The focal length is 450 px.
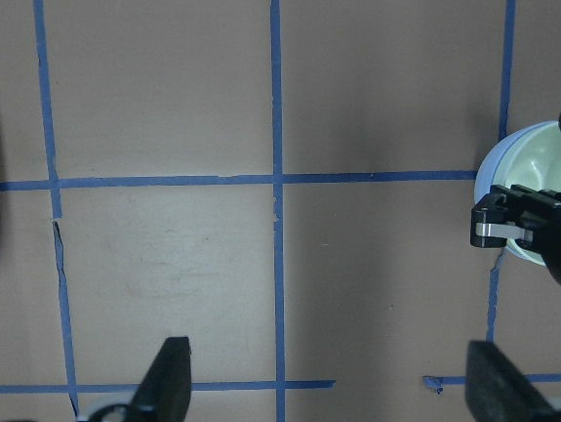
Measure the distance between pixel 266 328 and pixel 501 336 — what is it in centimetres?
27.2

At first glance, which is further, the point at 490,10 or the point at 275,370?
the point at 275,370

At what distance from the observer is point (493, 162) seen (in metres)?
0.425

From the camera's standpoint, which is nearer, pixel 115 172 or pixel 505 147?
pixel 505 147

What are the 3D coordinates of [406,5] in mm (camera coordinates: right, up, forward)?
(130, 212, 466)

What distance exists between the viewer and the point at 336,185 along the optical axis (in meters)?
0.496

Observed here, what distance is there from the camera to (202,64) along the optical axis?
474 mm

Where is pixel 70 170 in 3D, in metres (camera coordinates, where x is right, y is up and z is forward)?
(-0.229, 0.044, 0.491)

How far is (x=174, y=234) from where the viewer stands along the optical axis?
19.82 inches

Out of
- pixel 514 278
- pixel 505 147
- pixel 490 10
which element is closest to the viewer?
pixel 505 147

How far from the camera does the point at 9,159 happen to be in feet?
1.602

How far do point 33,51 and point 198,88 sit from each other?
177 mm

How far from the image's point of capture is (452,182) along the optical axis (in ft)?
1.629

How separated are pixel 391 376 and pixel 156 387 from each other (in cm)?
47.1

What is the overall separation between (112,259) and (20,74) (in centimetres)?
22.0

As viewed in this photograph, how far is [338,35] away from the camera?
0.470 metres

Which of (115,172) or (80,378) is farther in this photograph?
(80,378)

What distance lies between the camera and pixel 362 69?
1.562ft

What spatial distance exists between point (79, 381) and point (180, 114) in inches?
13.15

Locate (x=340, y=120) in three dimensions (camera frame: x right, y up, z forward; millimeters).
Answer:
(64, 97, 485)

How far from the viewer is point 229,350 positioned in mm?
527

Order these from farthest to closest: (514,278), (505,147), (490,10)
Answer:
(514,278)
(490,10)
(505,147)

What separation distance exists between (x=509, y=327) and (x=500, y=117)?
0.785ft
